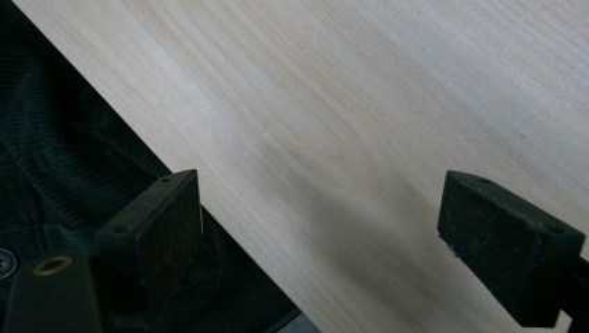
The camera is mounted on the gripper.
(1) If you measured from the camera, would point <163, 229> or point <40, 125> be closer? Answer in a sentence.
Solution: Comparing point <163, 229> and point <40, 125>, the smaller distance from the camera belongs to point <163, 229>.
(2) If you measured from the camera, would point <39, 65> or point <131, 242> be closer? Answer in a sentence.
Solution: Comparing point <39, 65> and point <131, 242>, the smaller distance from the camera belongs to point <131, 242>.
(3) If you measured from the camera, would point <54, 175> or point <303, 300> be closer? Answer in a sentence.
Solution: Comparing point <54, 175> and point <303, 300>, the smaller distance from the camera belongs to point <303, 300>.
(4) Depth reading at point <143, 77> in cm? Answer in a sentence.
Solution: In camera coordinates, point <143, 77> has a depth of 14.4 cm.
